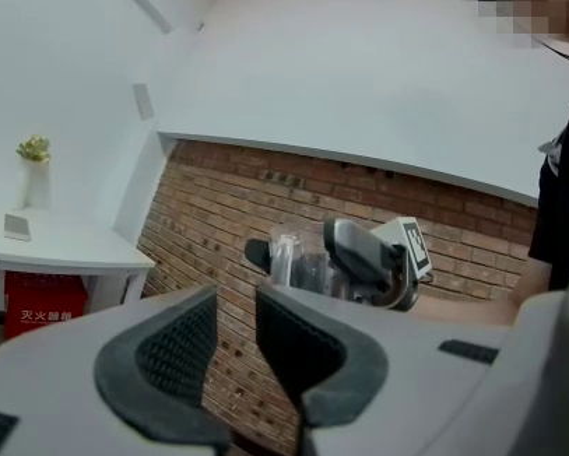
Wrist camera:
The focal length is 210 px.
Camera-to-spot at pixel [80, 179] range? Use a full sentence. Relative to the camera, the spot at pixel [80, 179] sits at a depth of 0.782 meters.
Of the spot at pixel [415, 185] and the spot at pixel [199, 66], which lies nearer to the camera? Use a full sentence. Between the spot at pixel [415, 185] and the spot at pixel [199, 66], the one more in the foreground is the spot at pixel [415, 185].
Give me the depth of the spot at pixel [168, 231]. Use a full sentence. The range from the camera to the spot at pixel [168, 231] is 1.072 meters.
Work out how far the spot at pixel [429, 192] is from the spot at pixel [213, 178]. Use a full sentence. The distance of the spot at pixel [429, 192] from the spot at pixel [213, 178] is about 0.988 meters.
Can you measure the spot at pixel [199, 66] to the spot at pixel [211, 162]? Use a full sentence. The distance of the spot at pixel [199, 66] from the spot at pixel [211, 162] is about 0.652 meters.
Which of the spot at pixel [429, 192] or the spot at pixel [213, 178] is the shorter distance from the camera? Use a full sentence. Of the spot at pixel [429, 192] and the spot at pixel [213, 178], the shallower in depth is the spot at pixel [429, 192].
